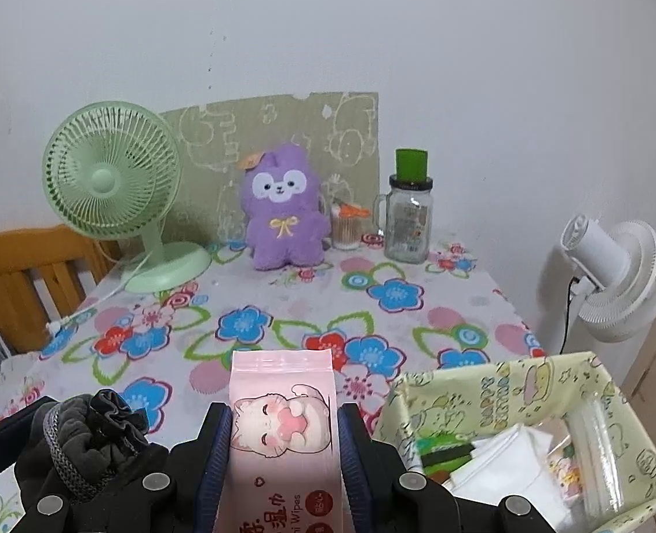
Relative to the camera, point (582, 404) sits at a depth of 24.1 centimetres.
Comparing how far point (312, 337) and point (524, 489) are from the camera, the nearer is point (524, 489).
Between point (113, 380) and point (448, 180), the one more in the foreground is point (113, 380).
